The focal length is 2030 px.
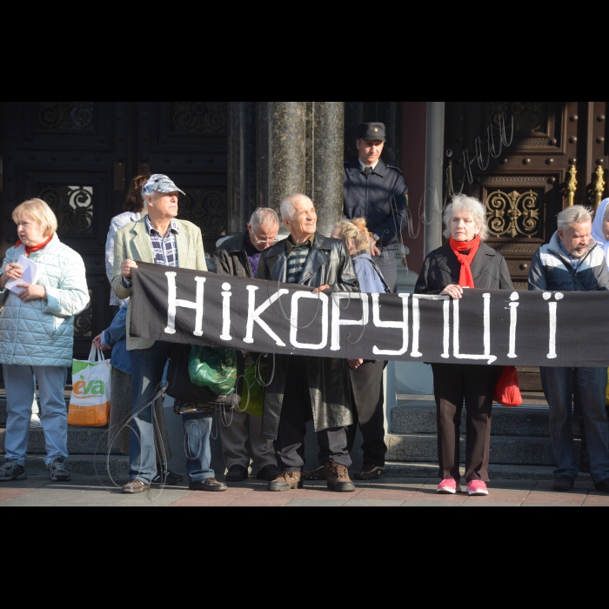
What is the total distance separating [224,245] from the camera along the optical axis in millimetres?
13836

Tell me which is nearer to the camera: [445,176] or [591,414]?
[591,414]

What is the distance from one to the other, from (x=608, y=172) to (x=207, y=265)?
5.05 meters

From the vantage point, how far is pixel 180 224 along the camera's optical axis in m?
13.6

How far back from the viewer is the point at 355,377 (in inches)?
550

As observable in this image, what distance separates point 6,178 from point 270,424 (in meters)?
6.06

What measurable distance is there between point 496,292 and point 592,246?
0.85m

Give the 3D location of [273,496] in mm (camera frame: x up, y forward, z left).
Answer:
(-1226, 12953, 197)

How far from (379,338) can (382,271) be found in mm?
2287

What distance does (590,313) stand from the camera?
1291cm

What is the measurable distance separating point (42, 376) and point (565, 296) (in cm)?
369

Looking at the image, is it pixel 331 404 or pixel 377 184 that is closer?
pixel 331 404

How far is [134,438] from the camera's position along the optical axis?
13.3 m

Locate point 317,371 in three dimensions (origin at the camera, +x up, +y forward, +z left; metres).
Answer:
(-0.44, 13.29, -0.09)

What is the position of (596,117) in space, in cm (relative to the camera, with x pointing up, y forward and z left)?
(165, 1787, -257)

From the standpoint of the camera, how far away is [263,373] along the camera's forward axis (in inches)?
535

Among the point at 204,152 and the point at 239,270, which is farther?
the point at 204,152

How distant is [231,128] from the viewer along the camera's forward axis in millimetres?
16875

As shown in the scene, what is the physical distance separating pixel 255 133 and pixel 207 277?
12.4 ft

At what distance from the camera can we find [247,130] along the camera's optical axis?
655 inches

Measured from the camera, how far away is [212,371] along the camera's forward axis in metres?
13.0
